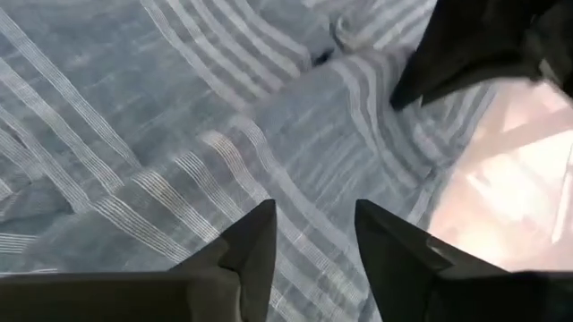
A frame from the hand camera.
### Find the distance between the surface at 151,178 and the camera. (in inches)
5.5 inches

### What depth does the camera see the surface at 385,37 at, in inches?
9.8 inches

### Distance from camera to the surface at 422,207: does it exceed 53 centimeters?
no

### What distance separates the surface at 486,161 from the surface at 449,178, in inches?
2.4 inches

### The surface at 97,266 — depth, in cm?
13.0 centimeters

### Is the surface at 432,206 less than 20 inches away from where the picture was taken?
yes

